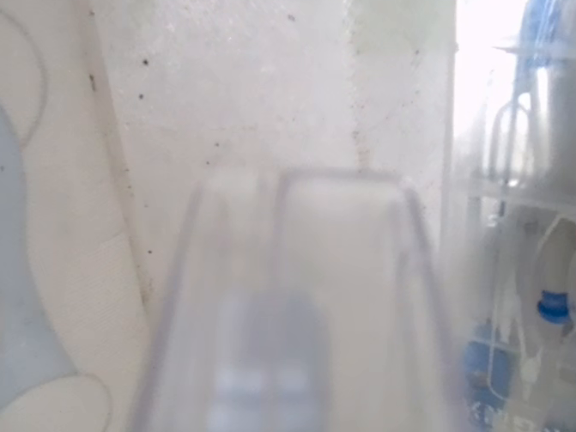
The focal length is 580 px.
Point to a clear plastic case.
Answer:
(294, 386)

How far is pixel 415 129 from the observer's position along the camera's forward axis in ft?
0.386

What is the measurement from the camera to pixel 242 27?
0.397ft

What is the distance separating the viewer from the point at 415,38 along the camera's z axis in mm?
108

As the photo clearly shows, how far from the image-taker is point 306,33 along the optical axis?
116 mm
